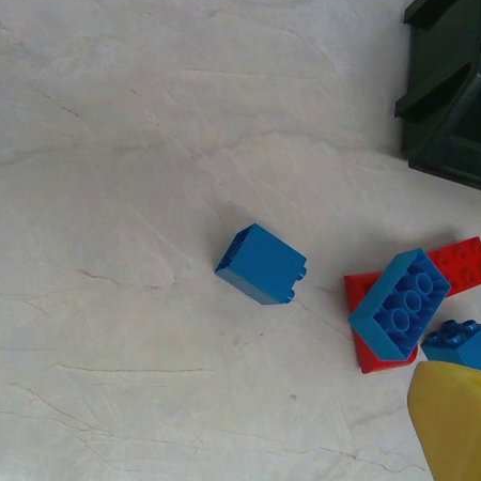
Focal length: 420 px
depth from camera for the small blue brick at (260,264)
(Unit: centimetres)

Approximately 24.1 centimeters

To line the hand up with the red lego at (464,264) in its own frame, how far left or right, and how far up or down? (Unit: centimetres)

Right by 18.5 centimeters and down by 7.7 centimeters

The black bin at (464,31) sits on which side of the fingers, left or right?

Right

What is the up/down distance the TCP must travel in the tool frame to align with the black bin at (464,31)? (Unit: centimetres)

Up by 6.8 centimeters

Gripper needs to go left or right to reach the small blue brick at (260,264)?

Right

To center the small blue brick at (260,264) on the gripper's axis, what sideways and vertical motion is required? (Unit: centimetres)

Right by 3.6 centimeters and down by 5.3 centimeters

